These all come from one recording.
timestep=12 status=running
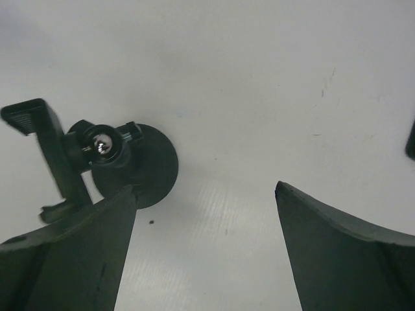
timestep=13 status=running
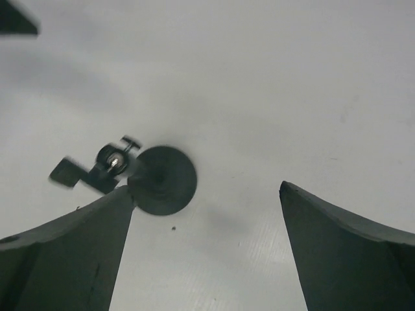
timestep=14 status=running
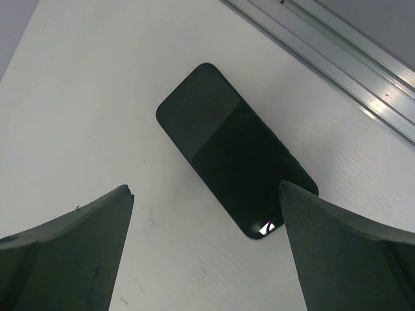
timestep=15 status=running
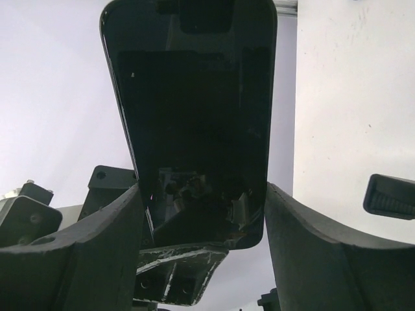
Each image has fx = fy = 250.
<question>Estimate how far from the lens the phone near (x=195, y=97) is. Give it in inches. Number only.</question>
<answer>4.5</answer>
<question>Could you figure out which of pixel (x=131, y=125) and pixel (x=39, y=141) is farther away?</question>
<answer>pixel (x=39, y=141)</answer>
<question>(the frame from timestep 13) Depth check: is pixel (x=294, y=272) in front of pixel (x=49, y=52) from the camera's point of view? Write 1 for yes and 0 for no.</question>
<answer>1</answer>
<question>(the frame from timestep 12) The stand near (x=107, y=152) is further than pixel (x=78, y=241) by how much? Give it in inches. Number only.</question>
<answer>3.3</answer>
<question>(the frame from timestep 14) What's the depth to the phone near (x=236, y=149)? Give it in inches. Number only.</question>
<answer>8.3</answer>
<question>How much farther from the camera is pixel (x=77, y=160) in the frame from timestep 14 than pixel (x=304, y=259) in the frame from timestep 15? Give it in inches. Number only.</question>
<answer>7.7</answer>
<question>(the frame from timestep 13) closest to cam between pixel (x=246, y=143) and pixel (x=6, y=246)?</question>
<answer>pixel (x=6, y=246)</answer>
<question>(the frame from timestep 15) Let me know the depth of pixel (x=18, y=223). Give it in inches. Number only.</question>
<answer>7.2</answer>
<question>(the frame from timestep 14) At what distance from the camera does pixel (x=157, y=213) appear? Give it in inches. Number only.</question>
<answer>9.8</answer>
